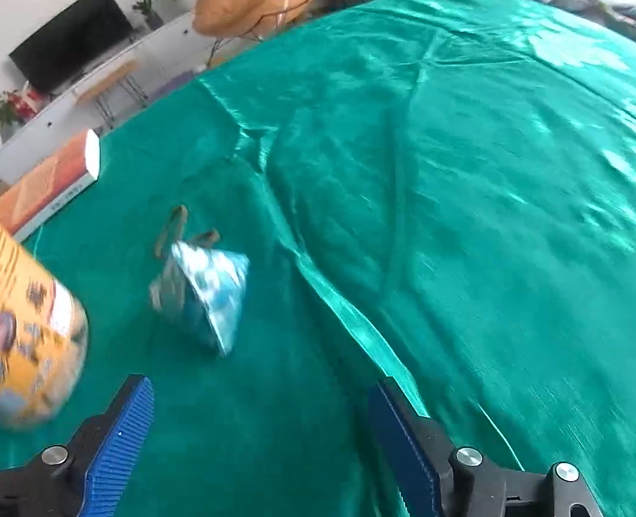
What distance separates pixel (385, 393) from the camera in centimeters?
Around 10.3cm.
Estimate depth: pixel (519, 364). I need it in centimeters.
Around 12.2cm.
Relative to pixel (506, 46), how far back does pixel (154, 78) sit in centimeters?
Around 221.8cm.
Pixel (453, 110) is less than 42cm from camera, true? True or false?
True.
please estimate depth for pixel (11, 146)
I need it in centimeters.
Around 219.4cm.
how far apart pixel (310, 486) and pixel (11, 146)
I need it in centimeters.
Around 345.2cm.
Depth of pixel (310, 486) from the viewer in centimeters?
Around 11.7cm.
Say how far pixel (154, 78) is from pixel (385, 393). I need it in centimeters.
Around 311.4cm.
